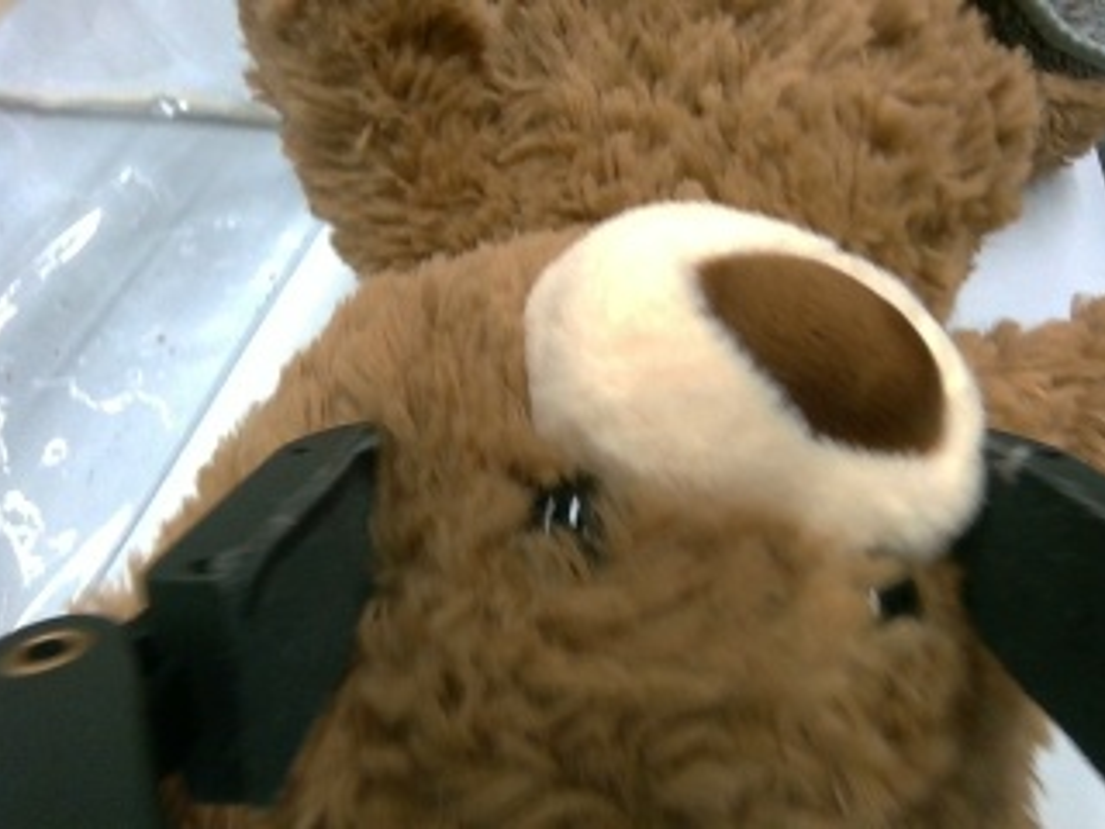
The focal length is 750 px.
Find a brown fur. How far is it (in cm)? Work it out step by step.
Location: (840, 350)
Endpoints: (758, 256), (921, 447)
Apparent size = sqrt((921 - 758)^2 + (447 - 256)^2) = 251 px
Actual size ≈ 3.2 cm
Distance = focal length * actual size / apparent size = 750 * 3.2 / 251 = 9.6 cm
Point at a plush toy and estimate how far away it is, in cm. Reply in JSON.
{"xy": [585, 409], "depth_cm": 9.0}
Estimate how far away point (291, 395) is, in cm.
10.9
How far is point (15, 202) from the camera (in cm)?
28.7
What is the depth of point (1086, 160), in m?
0.262
